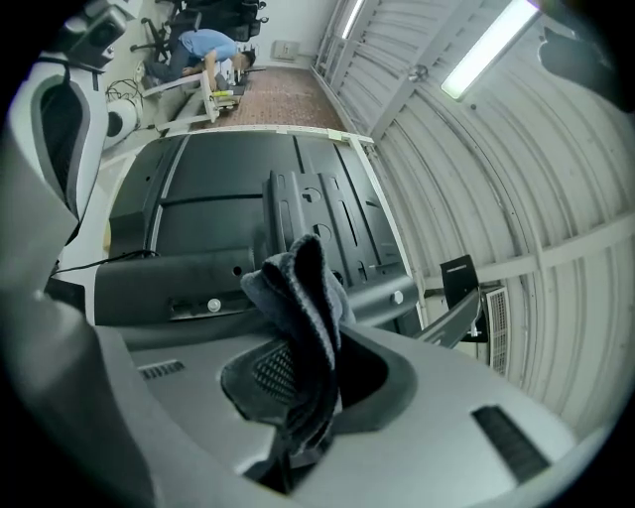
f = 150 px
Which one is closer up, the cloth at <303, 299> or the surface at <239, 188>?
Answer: Pretty sure it's the cloth at <303, 299>.
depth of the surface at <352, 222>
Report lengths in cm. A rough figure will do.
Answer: Around 23 centimeters.
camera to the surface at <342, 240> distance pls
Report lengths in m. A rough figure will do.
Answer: The depth is 0.21 meters.
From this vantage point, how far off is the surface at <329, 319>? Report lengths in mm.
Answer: 78 millimeters, roughly.
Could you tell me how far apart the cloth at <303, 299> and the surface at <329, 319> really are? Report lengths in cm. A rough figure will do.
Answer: That's roughly 2 centimeters.
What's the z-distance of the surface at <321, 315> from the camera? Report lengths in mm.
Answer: Estimated at 78 millimeters.
